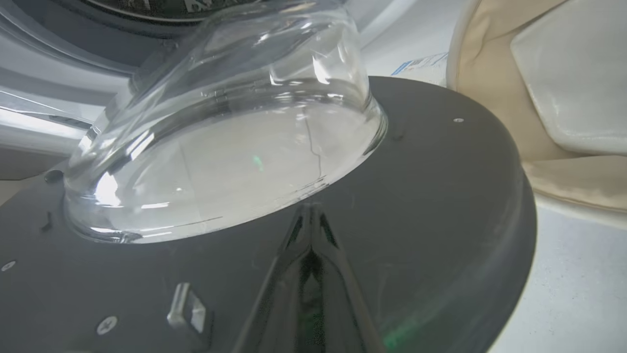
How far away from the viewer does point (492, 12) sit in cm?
24.0

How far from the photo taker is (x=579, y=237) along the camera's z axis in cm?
36.9

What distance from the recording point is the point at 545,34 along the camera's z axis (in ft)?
0.813

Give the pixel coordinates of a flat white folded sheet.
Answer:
(572, 74)

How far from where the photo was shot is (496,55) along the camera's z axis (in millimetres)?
277

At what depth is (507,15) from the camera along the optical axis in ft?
0.782

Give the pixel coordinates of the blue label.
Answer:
[416, 63]

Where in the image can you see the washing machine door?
(440, 195)
